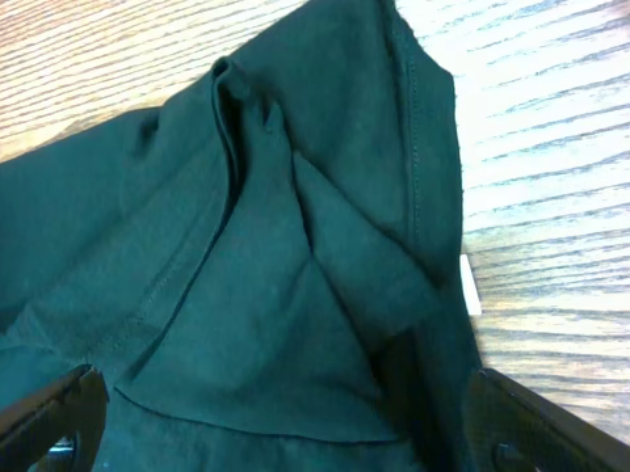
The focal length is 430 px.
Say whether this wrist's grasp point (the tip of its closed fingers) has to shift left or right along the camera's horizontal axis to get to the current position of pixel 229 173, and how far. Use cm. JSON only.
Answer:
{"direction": "left", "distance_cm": 2.9}

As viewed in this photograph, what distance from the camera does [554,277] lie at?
18.0 cm

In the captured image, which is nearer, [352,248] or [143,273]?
[352,248]

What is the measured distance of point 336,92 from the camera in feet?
0.584

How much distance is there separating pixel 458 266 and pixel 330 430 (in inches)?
3.36

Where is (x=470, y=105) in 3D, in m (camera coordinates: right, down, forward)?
(0.065, -0.055, 0.184)

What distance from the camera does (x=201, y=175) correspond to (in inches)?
7.26

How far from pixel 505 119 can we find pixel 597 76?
1.40 inches

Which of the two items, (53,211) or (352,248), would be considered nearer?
(352,248)

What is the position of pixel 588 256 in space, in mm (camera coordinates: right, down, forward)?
(108, 8, 176)

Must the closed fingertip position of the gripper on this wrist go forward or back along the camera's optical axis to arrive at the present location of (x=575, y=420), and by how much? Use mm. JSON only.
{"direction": "back", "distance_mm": 24}

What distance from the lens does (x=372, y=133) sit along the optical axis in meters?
0.175

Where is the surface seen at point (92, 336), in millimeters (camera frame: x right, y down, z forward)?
(-107, 48, 197)

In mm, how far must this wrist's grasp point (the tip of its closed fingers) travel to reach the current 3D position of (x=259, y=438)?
94

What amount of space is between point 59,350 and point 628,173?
0.263 m

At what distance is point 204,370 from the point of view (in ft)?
0.591

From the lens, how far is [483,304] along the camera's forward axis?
0.186 m

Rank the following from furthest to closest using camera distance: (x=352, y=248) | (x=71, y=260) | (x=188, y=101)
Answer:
1. (x=71, y=260)
2. (x=188, y=101)
3. (x=352, y=248)

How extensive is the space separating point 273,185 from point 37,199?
14.3 cm

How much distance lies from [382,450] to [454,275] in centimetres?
7.5

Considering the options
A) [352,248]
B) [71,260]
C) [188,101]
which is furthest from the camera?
[71,260]

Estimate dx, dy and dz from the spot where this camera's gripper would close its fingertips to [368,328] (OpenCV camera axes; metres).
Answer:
(0.028, 0.003, 0.078)

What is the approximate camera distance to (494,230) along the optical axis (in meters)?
0.184

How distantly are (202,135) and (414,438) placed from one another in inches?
6.07

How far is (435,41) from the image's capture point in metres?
0.186

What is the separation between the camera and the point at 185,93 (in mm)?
196

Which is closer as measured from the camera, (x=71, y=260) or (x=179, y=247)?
(x=179, y=247)
